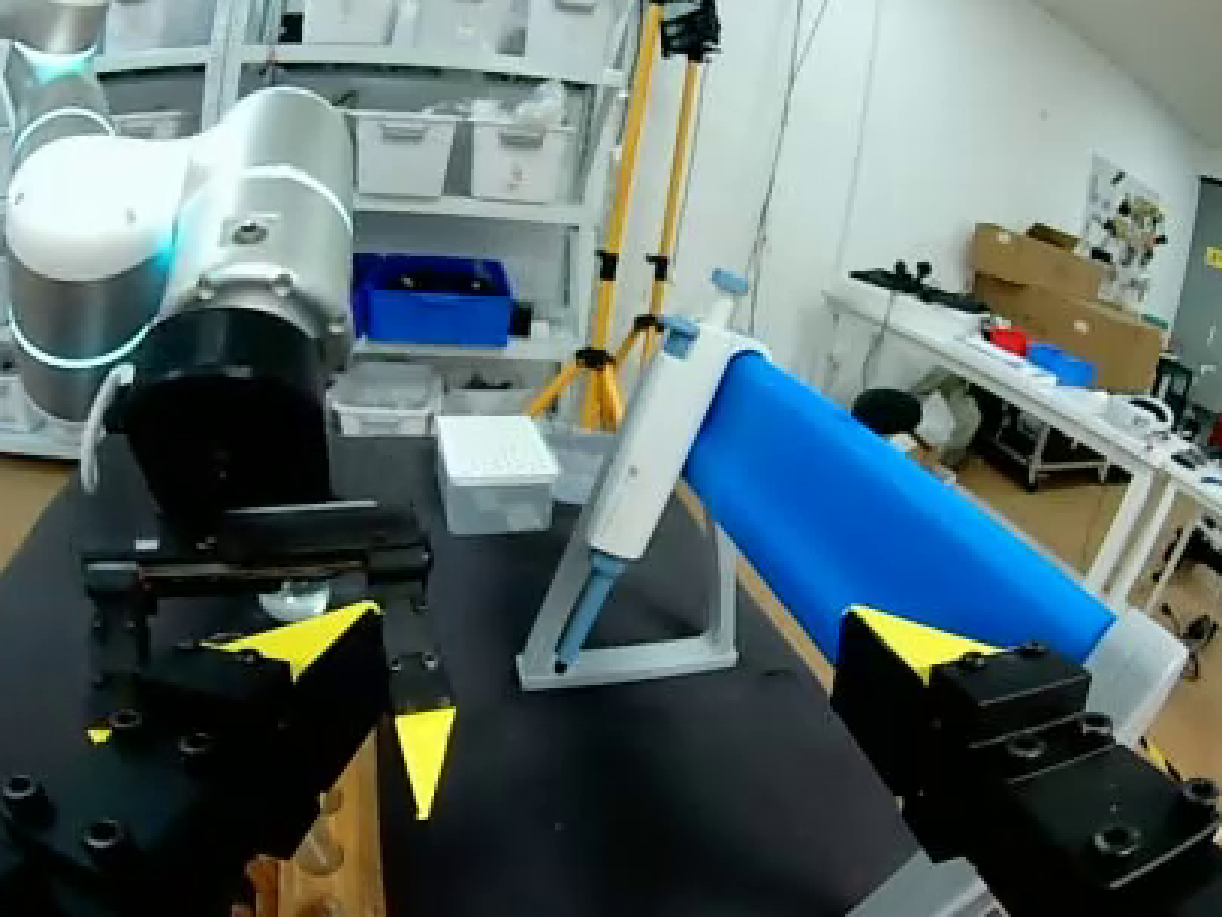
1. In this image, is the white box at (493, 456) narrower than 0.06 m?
nope
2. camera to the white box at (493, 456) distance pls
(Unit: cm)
Maybe 59.2 cm.
